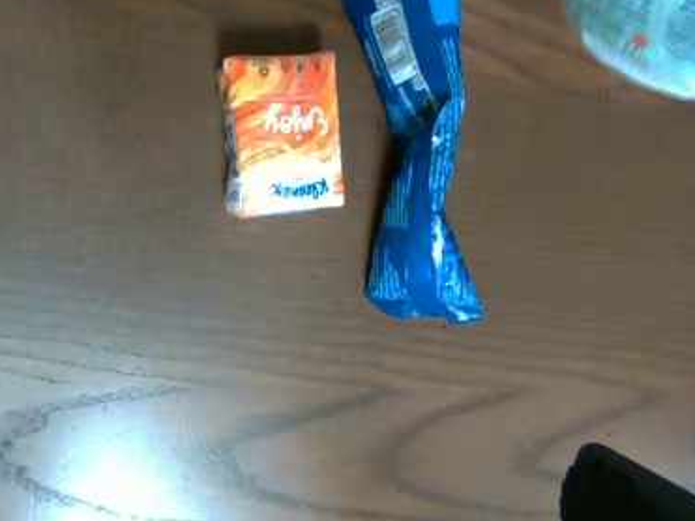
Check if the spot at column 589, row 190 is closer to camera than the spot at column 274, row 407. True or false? False.
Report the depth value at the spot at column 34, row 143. About 10.5 in.
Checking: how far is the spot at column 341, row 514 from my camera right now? About 13.6 in.
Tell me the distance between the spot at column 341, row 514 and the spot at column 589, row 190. About 9.4 in.
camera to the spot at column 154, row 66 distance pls About 11.1 in.
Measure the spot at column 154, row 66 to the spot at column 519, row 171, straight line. About 8.3 in.
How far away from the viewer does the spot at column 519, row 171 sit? About 14.3 in.
